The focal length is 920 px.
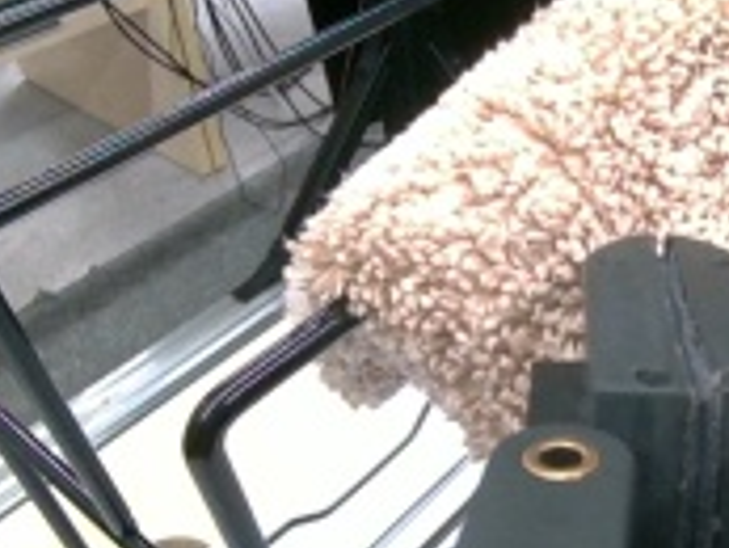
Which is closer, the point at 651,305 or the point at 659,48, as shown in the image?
the point at 651,305

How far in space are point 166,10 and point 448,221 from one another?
145.9cm

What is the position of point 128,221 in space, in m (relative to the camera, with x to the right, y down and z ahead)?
(-0.373, -0.087, 1.618)

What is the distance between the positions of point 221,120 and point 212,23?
162mm

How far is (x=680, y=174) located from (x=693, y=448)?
0.182 ft

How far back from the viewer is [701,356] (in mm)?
79

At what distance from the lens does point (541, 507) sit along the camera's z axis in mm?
63

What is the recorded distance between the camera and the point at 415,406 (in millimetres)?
444

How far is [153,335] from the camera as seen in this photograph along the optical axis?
4.624 ft

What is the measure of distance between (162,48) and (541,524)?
1543mm

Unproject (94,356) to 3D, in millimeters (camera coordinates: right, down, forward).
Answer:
(-364, 114, 1390)

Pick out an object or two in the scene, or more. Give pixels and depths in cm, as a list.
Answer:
- towel [663,115]: 12.2 cm

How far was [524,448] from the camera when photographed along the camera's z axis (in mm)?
70

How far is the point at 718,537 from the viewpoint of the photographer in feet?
0.244

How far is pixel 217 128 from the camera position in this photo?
1.647 metres

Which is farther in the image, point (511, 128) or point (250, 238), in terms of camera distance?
point (250, 238)

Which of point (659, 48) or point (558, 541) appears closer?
point (558, 541)

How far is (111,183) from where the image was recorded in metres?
1.707
